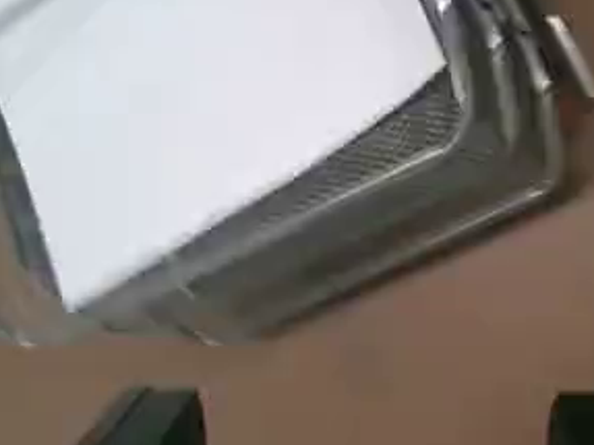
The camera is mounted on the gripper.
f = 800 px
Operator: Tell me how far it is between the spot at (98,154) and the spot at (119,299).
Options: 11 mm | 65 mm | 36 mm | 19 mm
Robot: 65 mm
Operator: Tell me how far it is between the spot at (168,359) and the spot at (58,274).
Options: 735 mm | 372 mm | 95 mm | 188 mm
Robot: 188 mm
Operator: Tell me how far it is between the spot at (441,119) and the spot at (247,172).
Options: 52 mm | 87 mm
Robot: 87 mm
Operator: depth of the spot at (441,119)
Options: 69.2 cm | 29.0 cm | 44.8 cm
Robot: 29.0 cm
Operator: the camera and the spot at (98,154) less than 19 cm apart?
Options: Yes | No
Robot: No
